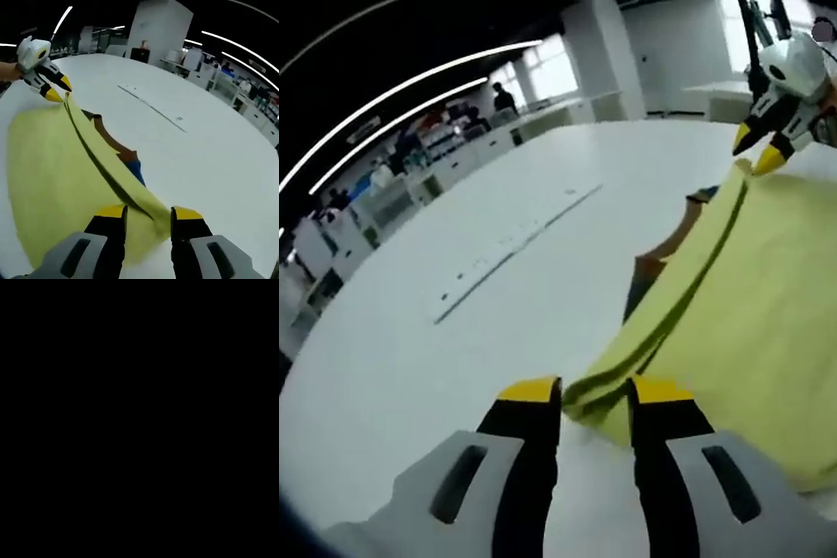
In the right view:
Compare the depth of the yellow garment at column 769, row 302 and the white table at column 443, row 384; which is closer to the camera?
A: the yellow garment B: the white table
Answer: A
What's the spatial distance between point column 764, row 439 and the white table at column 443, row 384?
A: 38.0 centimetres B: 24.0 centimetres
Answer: B
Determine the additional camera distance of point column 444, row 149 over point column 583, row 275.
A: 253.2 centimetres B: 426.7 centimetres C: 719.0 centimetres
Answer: B
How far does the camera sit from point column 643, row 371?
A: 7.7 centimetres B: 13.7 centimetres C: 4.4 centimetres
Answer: B
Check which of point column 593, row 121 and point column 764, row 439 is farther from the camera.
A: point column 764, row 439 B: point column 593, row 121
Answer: B
